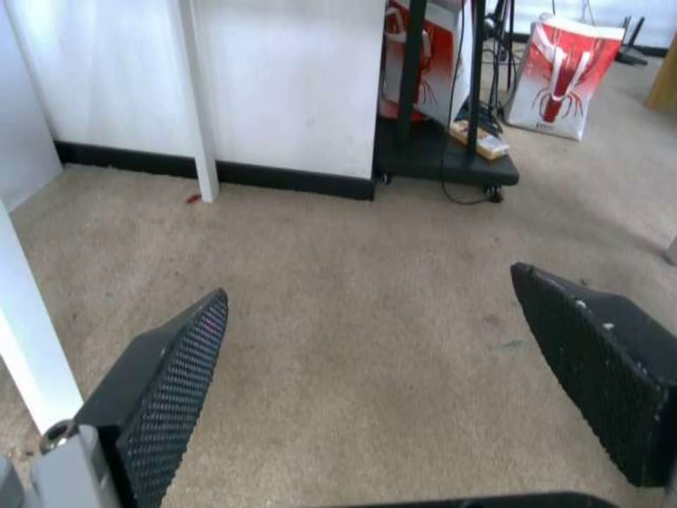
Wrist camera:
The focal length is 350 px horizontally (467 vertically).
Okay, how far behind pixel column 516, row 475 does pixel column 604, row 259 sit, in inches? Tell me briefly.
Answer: by 14.4 inches
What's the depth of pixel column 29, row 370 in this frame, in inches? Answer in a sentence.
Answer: It's roughly 17.6 inches from the lens.
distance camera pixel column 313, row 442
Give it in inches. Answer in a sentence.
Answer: Pixel column 313, row 442 sits about 20.0 inches away.
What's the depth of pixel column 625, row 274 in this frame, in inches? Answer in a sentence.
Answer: The camera is 32.9 inches from pixel column 625, row 274.
